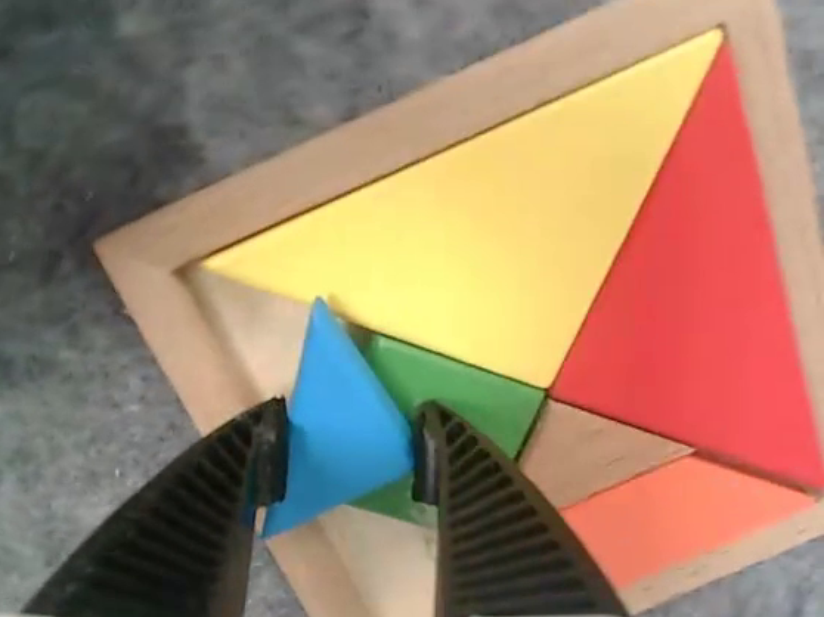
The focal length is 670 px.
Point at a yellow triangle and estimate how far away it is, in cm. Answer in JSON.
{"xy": [485, 242], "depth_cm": 12.4}
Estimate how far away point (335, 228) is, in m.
0.121
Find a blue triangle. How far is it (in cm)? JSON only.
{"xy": [337, 403], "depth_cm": 11.8}
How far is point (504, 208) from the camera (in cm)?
12.3
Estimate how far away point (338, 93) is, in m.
0.122
